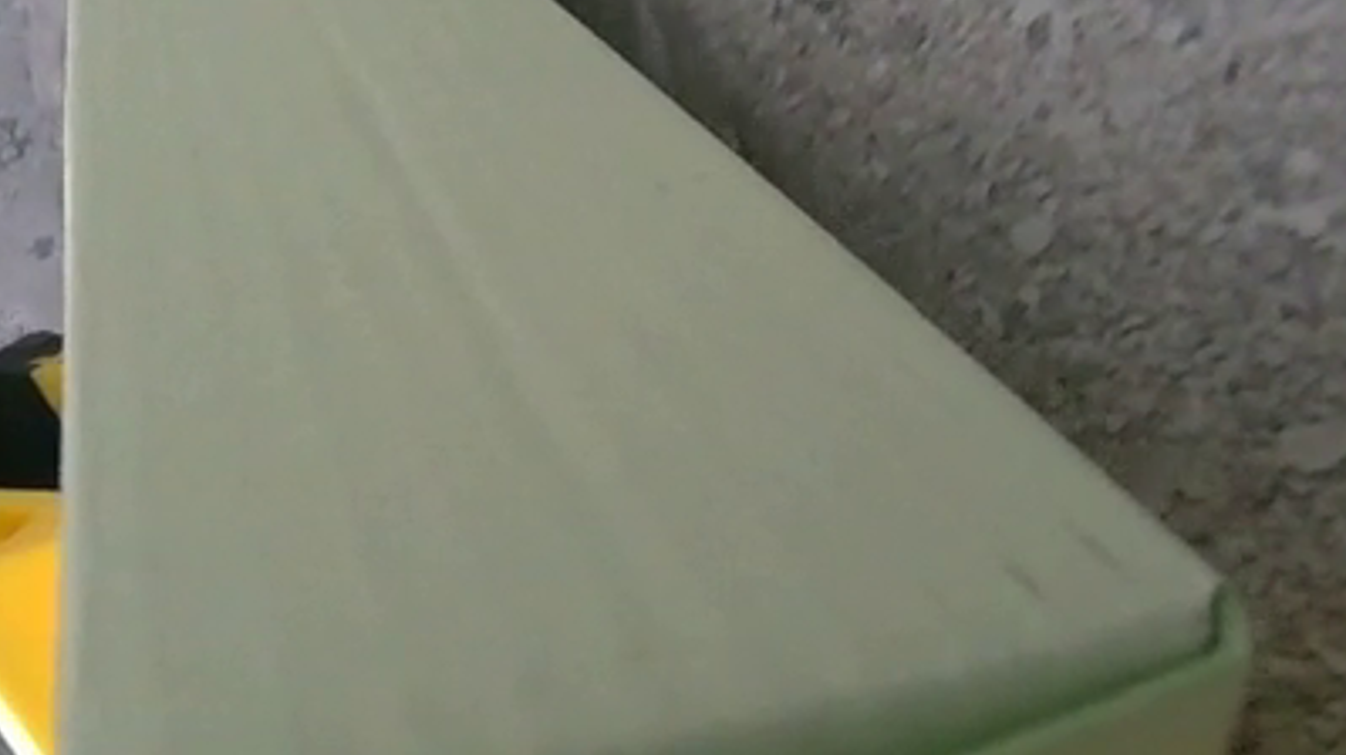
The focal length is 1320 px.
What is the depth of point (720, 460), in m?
0.06
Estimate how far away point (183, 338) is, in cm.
7.6
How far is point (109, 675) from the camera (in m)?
0.05
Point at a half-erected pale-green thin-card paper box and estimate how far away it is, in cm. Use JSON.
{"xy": [622, 696], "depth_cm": 5.2}
